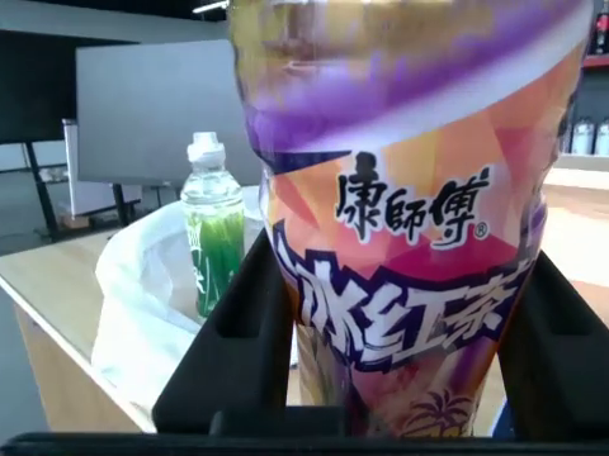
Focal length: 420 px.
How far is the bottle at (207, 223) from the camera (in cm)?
42.7
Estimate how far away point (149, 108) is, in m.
0.86
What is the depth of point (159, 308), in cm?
47.8
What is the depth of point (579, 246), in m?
0.59
